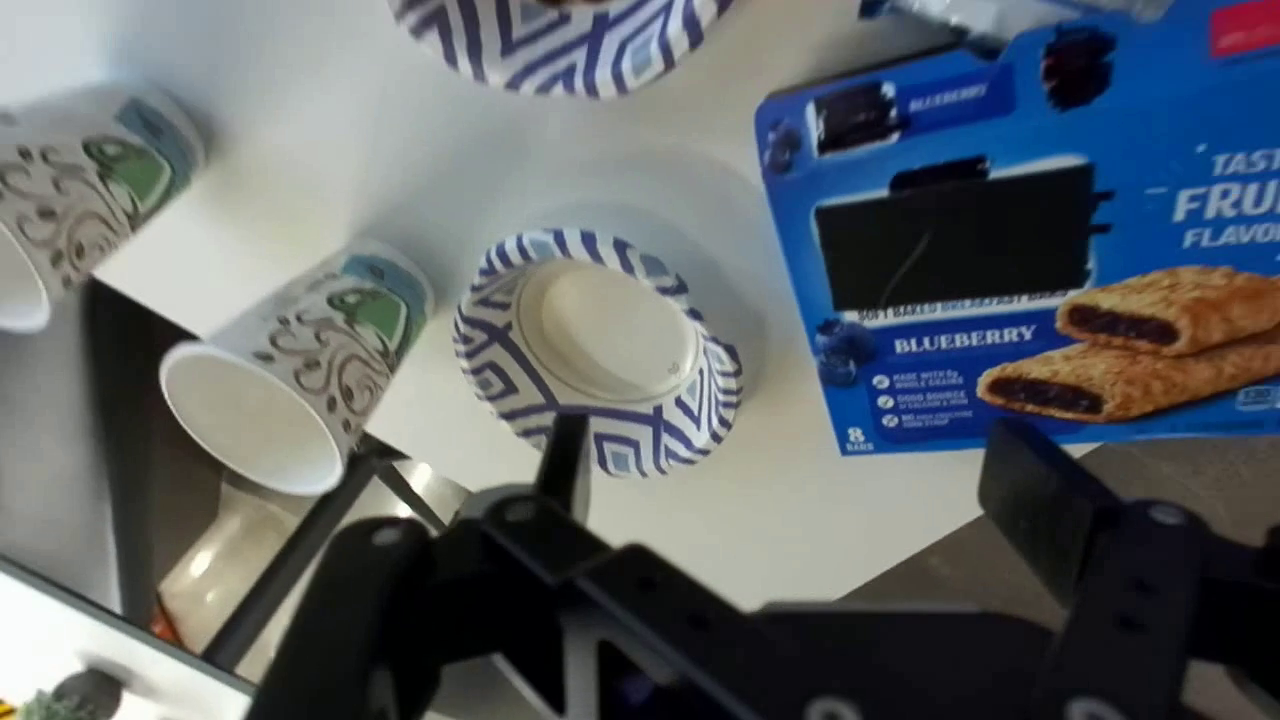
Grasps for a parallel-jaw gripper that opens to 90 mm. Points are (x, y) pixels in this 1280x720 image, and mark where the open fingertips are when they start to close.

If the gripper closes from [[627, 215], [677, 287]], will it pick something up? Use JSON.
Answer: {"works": false, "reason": "finger_hits_object"}

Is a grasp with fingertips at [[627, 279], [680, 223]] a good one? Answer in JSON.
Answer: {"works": true}

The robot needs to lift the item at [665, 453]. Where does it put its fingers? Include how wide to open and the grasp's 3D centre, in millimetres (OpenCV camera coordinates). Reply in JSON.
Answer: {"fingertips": [[676, 379], [747, 419]], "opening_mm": 43, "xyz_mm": [35, 19, 381]}

